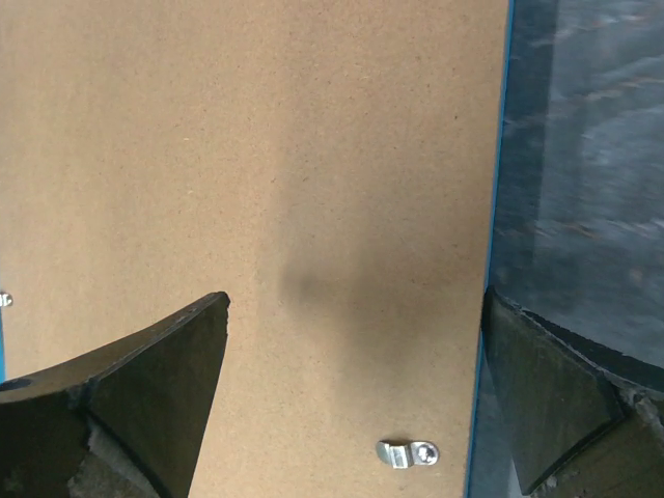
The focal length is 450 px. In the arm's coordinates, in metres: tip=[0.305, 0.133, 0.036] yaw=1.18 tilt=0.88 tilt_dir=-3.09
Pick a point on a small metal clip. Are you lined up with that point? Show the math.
Small metal clip: at (404, 455)
Where the gripper would land, going straight down: (381, 288)
Error right in the image ≈ 0.009 m
Error up in the image ≈ -0.066 m
Image right, in the arm's axes = (cos(yaw), sin(yaw)) = (cos(1.18), sin(1.18)) = (0.381, 0.925)
Image up, in the arm's axes = (-sin(yaw), cos(yaw)) = (-0.925, 0.381)
Move = error right × image right + error up × image up = 0.009 × (0.381, 0.925) + (-0.066) × (-0.925, 0.381) = (0.064, -0.017) m
New position = tip + move = (0.305, 0.133) + (0.064, -0.017) = (0.369, 0.116) m
Distance to move = √(0.064² + (-0.017)²) = 0.066 m
Lined up (within 0.02 m)? 0.066 ≥ 0.02, so no
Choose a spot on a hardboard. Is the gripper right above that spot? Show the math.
Hardboard: at (242, 145)
Where the gripper would land, going straight down: (381, 288)
Error right in the image ≈ -0.062 m
Error up in the image ≈ 0.056 m
Image right, in the arm's axes = (cos(yaw), sin(yaw)) = (cos(1.18), sin(1.18)) = (0.381, 0.925)
Image up, in the arm's axes = (-sin(yaw), cos(yaw)) = (-0.925, 0.381)
Move = error right × image right + error up × image up = -0.062 × (0.381, 0.925) + 0.056 × (-0.925, 0.381) = (-0.075, -0.036) m
New position = tip + move = (0.305, 0.133) + (-0.075, -0.036) = (0.230, 0.097) m
Distance to move = √((-0.075)² + (-0.036)²) = 0.083 m
Lined up (within 0.02 m)? 0.083 ≥ 0.02, so no
